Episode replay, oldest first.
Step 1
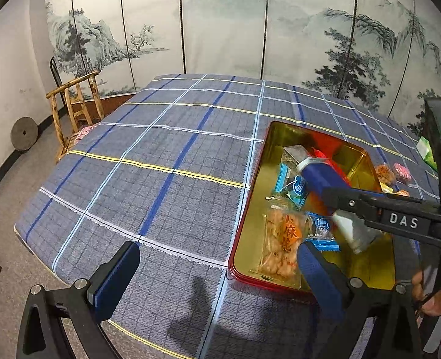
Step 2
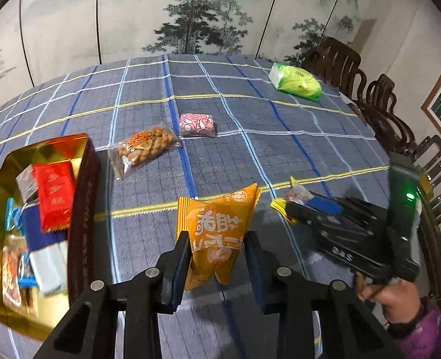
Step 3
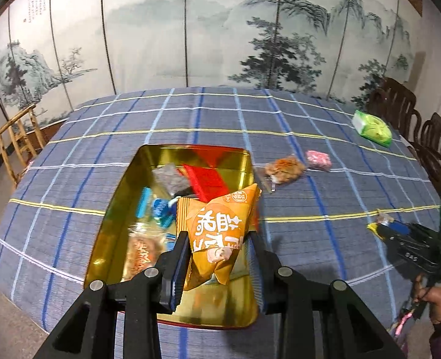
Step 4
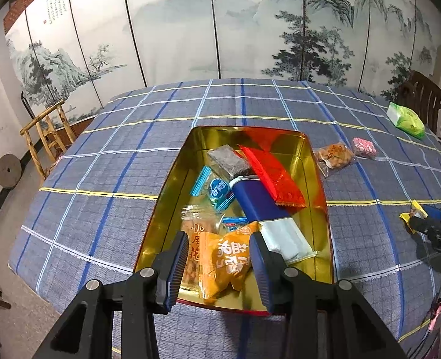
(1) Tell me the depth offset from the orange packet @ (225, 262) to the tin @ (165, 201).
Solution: Roughly 2.4 inches
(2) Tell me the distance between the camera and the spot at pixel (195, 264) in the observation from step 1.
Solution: Roughly 7.0 inches
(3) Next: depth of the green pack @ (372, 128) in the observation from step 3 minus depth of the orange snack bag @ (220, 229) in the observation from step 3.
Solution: Roughly 12.6 inches
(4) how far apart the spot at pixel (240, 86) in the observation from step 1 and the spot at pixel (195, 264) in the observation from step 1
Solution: Roughly 20.5 inches
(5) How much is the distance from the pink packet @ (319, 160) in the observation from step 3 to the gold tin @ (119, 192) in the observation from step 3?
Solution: Roughly 13.2 inches
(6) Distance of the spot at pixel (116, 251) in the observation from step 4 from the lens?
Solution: Roughly 8.0 inches
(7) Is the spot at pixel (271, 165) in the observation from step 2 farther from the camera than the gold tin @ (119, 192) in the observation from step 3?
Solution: Yep
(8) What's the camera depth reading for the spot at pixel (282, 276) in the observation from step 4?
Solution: Roughly 2.8 inches
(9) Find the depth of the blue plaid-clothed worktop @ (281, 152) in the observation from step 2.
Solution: Roughly 11.6 inches
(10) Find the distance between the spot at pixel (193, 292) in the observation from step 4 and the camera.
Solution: Roughly 6.5 inches
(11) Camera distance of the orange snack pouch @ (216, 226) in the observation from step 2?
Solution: Roughly 4.0 inches
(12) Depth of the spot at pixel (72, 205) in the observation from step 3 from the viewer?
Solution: Roughly 9.9 inches
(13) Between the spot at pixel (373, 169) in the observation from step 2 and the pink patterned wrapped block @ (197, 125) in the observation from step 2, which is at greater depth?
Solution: The spot at pixel (373, 169) in the observation from step 2
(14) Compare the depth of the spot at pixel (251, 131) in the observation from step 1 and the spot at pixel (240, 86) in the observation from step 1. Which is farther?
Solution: The spot at pixel (240, 86) in the observation from step 1
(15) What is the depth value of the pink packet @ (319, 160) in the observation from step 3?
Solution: Roughly 12.4 inches
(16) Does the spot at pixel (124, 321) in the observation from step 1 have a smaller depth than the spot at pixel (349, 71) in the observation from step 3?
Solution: Yep
